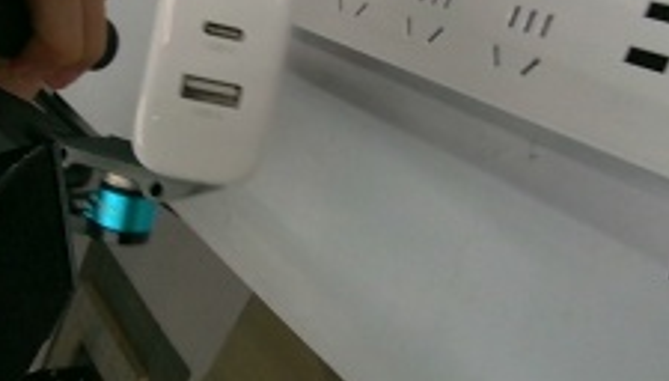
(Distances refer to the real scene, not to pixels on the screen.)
(1) distance from the spot at (x=435, y=25) to the spot at (x=468, y=314)?
Solution: Estimated: 10.8 centimetres.
(2) distance from the spot at (x=176, y=40) to the spot at (x=489, y=245)?
Solution: Estimated: 15.8 centimetres.
(3) distance from the spot at (x=503, y=40) to the spot at (x=221, y=93)?
Solution: Estimated: 12.4 centimetres.
(4) Check: the spot at (x=176, y=40) nearer than 6.2 centimetres to camera? (Y/N)
Solution: N.
(5) From where this photo was taken, how far away is the spot at (x=503, y=40)?
Solution: 21.8 centimetres from the camera.
(6) From the camera, how far is the spot at (x=489, y=245)?
Solution: 24.7 centimetres from the camera.
(7) Depth to the spot at (x=468, y=314), please.
Solution: About 25.0 centimetres.
(8) Is the spot at (x=435, y=25) at less than 48 centimetres from the camera? (Y/N)
Solution: Y.
